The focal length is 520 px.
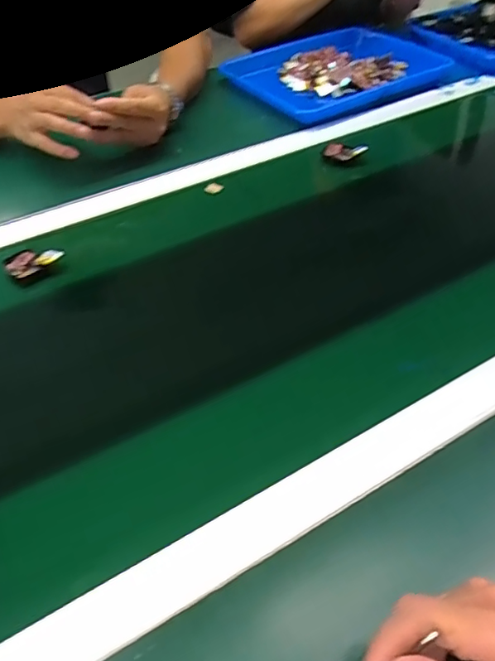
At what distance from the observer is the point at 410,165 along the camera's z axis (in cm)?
161.6

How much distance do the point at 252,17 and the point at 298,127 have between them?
409 mm

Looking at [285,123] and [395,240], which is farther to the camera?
[395,240]

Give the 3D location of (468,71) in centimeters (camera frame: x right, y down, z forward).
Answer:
(37.9, -44.2, 88.9)

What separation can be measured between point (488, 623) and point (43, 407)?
0.765 metres

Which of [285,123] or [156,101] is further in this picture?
[285,123]

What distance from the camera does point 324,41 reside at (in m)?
0.953

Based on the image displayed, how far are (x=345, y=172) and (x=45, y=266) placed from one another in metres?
0.408

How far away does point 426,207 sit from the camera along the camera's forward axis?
5.240ft

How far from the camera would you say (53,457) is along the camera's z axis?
2.886ft

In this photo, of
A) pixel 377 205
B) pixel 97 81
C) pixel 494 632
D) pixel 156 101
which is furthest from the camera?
pixel 377 205

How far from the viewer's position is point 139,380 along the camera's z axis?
2.819ft

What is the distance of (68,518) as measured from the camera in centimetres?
84.0

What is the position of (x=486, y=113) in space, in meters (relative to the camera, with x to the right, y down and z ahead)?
(1.013, -0.919, 2.206)

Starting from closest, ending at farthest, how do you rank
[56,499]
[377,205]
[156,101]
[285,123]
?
[156,101]
[285,123]
[56,499]
[377,205]

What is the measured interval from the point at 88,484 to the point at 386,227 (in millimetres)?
1184

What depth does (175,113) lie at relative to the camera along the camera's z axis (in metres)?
0.740

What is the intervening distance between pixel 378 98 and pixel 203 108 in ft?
0.892

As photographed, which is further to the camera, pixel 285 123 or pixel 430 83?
pixel 430 83

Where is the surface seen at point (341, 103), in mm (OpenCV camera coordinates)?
(146, -353, 810)

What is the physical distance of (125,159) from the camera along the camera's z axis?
0.772m

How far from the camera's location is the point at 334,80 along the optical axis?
82.9 cm

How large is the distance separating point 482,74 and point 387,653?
941mm
